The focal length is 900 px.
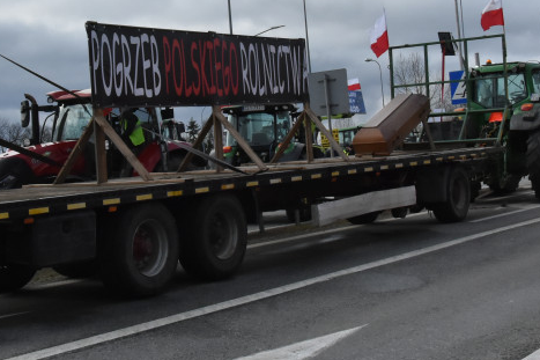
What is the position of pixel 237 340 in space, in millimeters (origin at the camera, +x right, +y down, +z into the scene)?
(-254, 1240, 7110)

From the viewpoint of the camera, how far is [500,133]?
17.4 meters

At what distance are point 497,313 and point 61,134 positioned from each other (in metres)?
7.32

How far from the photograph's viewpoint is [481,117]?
1832cm

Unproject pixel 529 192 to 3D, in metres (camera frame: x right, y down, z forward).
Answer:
(6.32, 0.29, 22.31)

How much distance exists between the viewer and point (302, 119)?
13025 mm

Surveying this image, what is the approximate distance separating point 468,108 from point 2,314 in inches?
476

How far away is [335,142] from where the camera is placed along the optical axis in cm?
1306

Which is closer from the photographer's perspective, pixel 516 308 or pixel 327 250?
pixel 516 308

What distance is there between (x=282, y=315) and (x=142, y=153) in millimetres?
4676

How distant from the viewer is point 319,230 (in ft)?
50.0

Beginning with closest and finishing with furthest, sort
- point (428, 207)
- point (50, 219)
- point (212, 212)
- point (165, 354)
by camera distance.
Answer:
point (165, 354), point (50, 219), point (212, 212), point (428, 207)

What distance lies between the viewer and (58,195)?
27.6 feet

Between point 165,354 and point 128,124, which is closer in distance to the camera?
point 165,354

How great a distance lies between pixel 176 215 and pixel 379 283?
89.1 inches

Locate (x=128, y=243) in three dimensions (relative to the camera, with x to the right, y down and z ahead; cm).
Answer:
(-137, 61, 877)

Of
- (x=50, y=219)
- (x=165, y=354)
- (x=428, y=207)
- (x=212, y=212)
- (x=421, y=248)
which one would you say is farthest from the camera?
(x=428, y=207)

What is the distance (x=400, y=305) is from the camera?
8.25 meters

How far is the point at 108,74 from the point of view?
9499 mm

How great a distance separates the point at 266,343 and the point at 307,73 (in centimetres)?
648

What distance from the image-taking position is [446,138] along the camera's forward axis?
18491 millimetres

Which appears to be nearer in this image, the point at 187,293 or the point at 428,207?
the point at 187,293

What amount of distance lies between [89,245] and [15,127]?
29.9m
